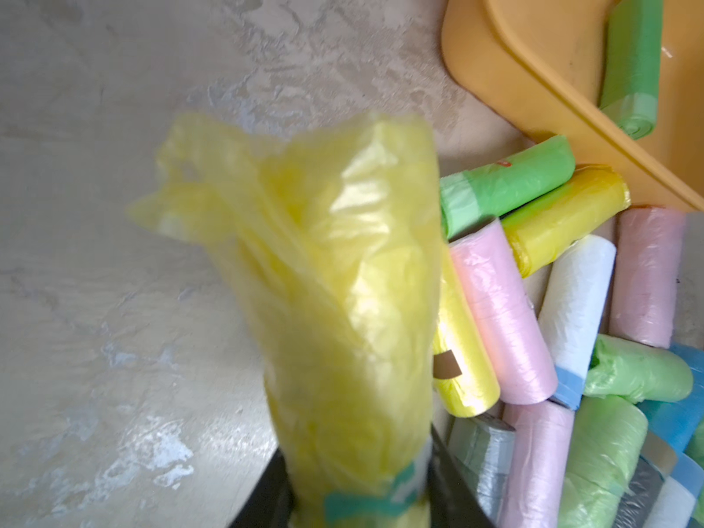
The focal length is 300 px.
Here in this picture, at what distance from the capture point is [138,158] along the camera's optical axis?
177 millimetres

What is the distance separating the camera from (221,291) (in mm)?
191

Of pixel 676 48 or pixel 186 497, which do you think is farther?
pixel 676 48

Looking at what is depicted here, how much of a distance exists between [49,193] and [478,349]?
27.2cm

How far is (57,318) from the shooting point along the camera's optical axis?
16.6cm

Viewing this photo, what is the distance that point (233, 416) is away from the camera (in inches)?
7.57

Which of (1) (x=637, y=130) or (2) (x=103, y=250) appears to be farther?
(1) (x=637, y=130)

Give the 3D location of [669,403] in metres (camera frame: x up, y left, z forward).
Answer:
(-0.132, -0.322, 0.291)

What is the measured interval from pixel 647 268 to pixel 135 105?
45.0cm

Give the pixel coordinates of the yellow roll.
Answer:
(342, 320)

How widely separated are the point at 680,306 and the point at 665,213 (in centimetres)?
15.8

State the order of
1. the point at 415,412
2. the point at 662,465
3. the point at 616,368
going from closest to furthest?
the point at 415,412 → the point at 616,368 → the point at 662,465

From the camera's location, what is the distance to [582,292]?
0.830ft

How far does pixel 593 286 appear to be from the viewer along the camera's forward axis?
0.253 metres

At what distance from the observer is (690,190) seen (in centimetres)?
24.7

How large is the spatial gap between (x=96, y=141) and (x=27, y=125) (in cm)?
3.0

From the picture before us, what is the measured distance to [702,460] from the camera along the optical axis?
302 mm

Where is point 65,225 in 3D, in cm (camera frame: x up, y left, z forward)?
(2.0, 15.7, 16.7)
